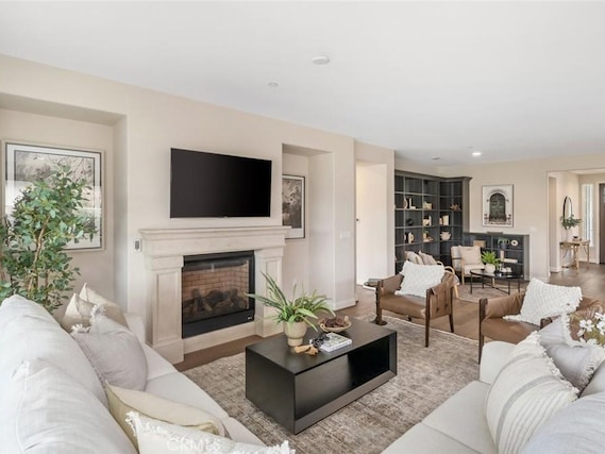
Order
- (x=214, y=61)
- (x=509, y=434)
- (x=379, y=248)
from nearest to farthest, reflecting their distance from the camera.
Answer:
(x=509, y=434) → (x=214, y=61) → (x=379, y=248)

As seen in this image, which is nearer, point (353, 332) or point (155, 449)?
point (155, 449)

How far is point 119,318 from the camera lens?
2.29 metres

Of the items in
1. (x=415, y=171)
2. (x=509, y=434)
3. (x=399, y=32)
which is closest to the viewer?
(x=509, y=434)

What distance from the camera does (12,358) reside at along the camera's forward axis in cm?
120

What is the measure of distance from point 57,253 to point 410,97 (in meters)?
3.50

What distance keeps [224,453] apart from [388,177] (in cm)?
588

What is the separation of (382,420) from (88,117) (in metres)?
3.64

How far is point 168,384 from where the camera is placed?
2.00 m

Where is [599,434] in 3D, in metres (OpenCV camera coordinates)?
(0.71, 0.50, 0.81)

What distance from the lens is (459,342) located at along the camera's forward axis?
3.78 metres

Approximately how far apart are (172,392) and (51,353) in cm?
83

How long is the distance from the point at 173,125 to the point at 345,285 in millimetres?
3312

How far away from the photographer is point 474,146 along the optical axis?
5943 mm

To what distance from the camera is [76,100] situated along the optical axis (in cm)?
304

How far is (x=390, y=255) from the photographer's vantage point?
6228 millimetres

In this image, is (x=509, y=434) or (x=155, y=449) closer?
(x=155, y=449)

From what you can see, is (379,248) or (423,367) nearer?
(423,367)

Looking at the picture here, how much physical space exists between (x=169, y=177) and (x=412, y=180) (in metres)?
5.51

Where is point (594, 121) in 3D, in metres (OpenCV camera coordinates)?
(3.73, -1.34, 4.32)

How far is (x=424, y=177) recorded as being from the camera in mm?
7512

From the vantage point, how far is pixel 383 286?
427 centimetres

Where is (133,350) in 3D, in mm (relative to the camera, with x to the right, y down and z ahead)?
(-920, 673, 1927)
